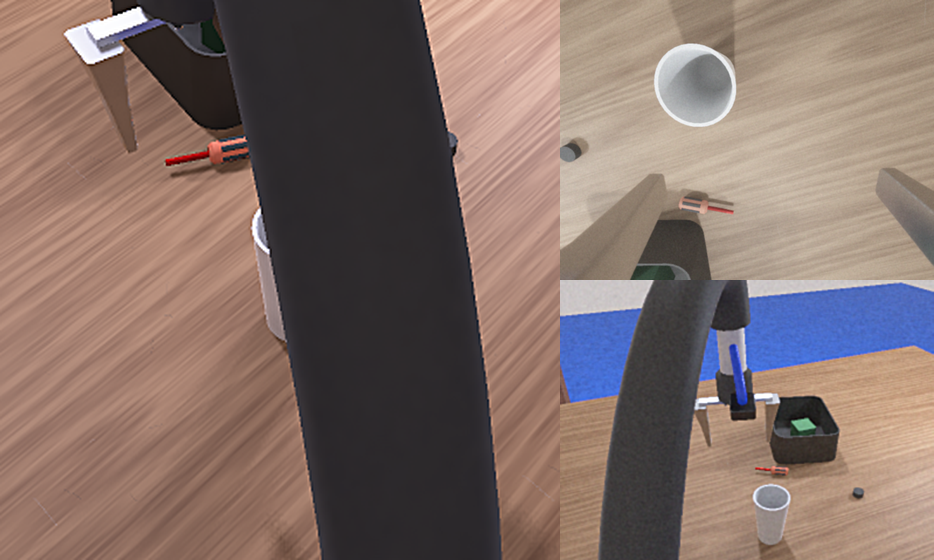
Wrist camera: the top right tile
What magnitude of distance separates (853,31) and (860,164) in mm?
173

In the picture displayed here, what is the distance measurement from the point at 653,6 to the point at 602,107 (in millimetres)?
146

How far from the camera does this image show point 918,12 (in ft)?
0.877

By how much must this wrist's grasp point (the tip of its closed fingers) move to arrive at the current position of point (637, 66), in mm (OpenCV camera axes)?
(-147, -111, 190)

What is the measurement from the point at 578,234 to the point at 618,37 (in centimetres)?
33.3

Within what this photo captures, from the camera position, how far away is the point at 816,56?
0.289 m

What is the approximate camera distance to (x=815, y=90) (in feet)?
0.997

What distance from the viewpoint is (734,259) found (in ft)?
1.364

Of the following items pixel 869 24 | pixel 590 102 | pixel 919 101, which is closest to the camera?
pixel 869 24

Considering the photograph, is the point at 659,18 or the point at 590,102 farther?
the point at 590,102

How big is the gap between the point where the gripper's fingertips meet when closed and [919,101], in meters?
0.286

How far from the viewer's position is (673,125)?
0.330 m

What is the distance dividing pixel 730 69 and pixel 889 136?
241 mm

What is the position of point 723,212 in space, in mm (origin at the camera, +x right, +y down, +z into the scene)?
(-35, 107, 363)

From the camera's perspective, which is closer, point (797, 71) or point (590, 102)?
point (797, 71)

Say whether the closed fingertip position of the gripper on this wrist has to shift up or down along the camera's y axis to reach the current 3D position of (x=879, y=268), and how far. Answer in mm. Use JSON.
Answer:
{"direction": "down", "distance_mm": 194}

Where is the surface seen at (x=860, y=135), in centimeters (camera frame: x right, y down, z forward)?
(15.0, -0.6, 32.3)

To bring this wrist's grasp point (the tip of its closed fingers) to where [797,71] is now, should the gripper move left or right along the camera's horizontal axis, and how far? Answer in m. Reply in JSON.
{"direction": "right", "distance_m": 0.050}

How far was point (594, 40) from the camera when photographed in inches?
11.56

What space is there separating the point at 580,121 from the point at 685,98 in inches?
7.33

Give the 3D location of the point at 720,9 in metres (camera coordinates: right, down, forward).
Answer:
(-0.030, -0.147, 0.275)

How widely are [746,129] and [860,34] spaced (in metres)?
0.175

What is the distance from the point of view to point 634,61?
11.84 inches

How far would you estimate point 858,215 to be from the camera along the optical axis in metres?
0.370

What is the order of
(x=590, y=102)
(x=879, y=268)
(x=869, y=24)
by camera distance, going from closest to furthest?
(x=869, y=24), (x=590, y=102), (x=879, y=268)

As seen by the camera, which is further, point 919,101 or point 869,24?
point 919,101

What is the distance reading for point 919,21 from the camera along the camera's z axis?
270 millimetres
